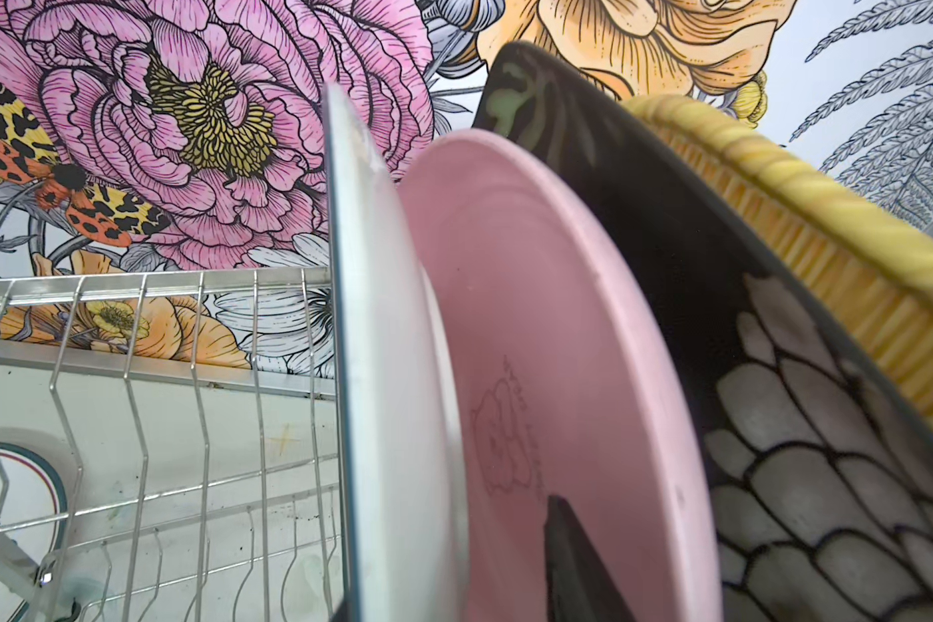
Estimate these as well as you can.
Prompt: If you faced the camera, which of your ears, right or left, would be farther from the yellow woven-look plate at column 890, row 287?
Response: right

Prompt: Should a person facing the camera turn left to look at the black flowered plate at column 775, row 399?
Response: yes

